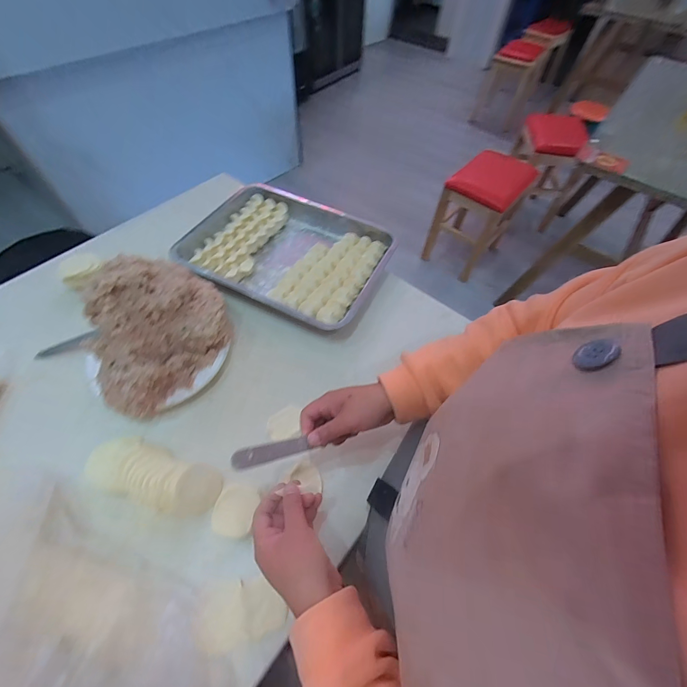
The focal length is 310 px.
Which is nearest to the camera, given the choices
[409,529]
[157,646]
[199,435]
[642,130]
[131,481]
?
[409,529]

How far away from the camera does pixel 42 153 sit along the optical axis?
1434 mm

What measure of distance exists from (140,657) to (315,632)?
198 mm

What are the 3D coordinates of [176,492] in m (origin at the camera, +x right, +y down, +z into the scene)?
(-0.213, 0.190, 0.402)

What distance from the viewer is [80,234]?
1008mm

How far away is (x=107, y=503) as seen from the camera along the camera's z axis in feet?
1.326

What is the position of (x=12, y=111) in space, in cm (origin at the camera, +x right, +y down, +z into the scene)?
(-134.1, -94.2, 127.6)

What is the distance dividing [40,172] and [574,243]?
2382 millimetres

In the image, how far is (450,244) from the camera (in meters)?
1.644

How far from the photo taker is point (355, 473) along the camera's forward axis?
45.5 centimetres

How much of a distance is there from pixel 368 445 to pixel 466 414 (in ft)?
0.838

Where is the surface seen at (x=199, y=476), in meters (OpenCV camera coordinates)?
(-0.192, 0.177, 0.419)

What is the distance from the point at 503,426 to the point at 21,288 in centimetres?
79.8

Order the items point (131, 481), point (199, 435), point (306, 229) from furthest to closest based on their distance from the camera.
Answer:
point (306, 229), point (199, 435), point (131, 481)

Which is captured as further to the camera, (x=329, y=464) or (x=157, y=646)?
(x=329, y=464)

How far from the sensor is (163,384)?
0.485 metres

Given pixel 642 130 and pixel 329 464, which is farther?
pixel 642 130

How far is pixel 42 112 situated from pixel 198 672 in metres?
2.043

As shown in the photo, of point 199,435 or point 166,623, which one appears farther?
point 199,435

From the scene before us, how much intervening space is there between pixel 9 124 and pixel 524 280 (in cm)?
225.7

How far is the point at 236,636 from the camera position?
0.351 m

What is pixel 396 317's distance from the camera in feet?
1.959

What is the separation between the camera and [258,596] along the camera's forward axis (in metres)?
0.367
